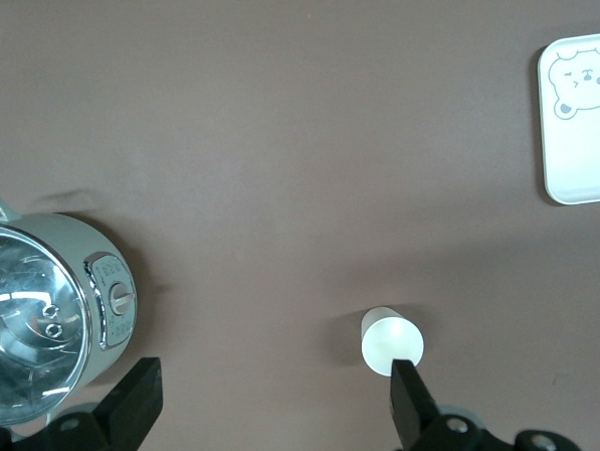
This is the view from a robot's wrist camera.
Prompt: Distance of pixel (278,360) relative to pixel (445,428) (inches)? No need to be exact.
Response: 20 inches.

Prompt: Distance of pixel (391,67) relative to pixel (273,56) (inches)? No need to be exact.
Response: 6 inches.

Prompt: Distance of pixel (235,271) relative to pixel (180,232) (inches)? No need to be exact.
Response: 4 inches.

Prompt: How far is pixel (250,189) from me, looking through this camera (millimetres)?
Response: 557 millimetres.

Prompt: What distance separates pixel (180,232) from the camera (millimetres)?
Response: 565 millimetres.

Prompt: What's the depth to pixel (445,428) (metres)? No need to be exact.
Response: 0.10 metres.

